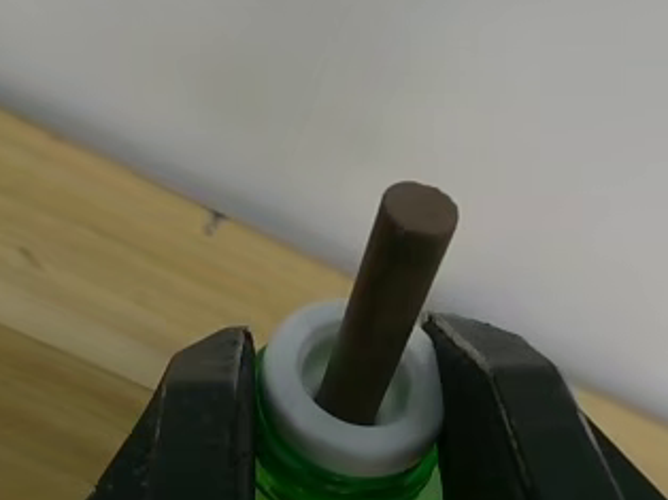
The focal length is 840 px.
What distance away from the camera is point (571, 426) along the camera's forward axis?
0.07 m

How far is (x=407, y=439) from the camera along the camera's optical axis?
3.37 inches

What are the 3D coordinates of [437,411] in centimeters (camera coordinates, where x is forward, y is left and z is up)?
(8.8, -1.1, -1.7)

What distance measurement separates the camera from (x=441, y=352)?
9.1 centimetres

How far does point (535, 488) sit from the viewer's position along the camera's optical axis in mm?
67

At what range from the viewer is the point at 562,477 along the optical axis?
69 millimetres

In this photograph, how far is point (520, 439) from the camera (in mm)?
72

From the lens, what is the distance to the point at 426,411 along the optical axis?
8.7 cm

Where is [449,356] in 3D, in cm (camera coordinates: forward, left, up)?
(8.9, -1.2, -1.1)

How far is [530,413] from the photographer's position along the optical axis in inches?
2.94

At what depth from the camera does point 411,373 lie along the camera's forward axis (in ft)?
0.29

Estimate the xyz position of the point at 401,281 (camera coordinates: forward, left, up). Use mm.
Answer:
(77, -6, -3)

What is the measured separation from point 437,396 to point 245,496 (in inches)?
1.14
